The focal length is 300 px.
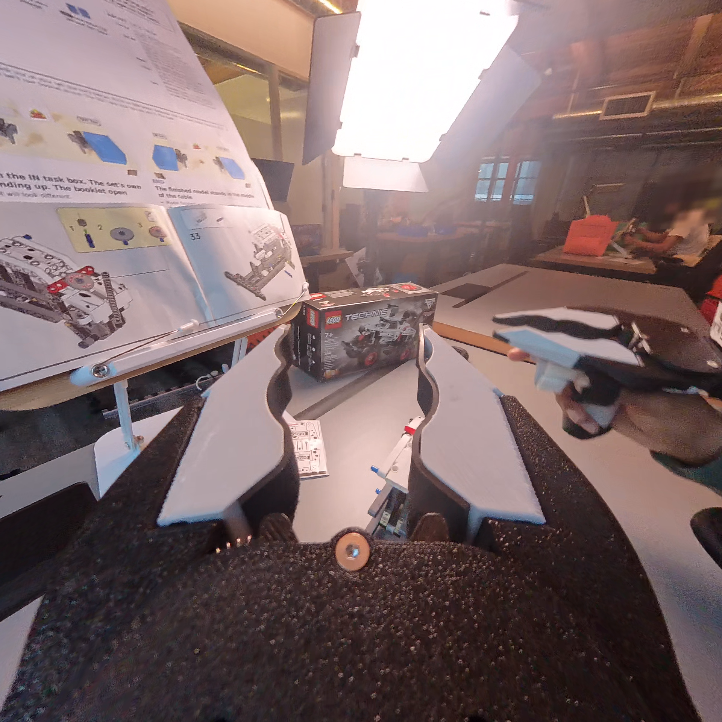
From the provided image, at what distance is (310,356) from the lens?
1.781 ft

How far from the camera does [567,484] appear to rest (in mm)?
68

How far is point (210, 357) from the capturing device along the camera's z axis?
2020mm

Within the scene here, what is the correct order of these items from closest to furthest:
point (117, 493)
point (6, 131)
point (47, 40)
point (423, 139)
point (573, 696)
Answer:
1. point (573, 696)
2. point (117, 493)
3. point (6, 131)
4. point (47, 40)
5. point (423, 139)

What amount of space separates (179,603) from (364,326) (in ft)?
1.66

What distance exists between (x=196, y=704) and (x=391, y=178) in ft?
2.31

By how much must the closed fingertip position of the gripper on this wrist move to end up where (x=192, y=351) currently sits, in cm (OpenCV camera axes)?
(-17.6, 0.4, 16.4)

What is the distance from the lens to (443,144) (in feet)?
1.93

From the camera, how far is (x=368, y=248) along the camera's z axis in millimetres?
726

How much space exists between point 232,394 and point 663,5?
4.51m

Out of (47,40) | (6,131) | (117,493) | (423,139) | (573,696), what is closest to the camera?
(573,696)

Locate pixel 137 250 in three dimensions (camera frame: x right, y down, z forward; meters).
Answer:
(-0.206, -0.102, 0.279)

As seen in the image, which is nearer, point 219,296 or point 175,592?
point 175,592

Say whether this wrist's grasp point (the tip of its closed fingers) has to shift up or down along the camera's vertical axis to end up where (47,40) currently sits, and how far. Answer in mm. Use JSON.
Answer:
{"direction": "up", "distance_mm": 264}

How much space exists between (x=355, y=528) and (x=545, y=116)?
6126mm

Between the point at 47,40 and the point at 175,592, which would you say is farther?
the point at 47,40

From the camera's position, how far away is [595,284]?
129.4 centimetres

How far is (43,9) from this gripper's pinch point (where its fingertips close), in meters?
0.43

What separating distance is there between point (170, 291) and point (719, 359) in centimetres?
46.8

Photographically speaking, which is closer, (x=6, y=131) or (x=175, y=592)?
(x=175, y=592)

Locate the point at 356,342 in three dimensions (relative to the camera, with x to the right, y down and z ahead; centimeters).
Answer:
(-0.8, -3.4, 54.6)

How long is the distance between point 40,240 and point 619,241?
3.89 m

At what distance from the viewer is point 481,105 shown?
0.49m

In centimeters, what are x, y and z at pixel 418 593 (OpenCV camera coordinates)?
(0.9, 3.6, 4.7)

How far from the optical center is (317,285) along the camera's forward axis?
7.948 feet

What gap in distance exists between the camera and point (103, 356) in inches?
9.94

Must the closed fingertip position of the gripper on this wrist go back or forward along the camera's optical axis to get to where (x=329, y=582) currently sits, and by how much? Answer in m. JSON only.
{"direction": "back", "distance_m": 0.104}
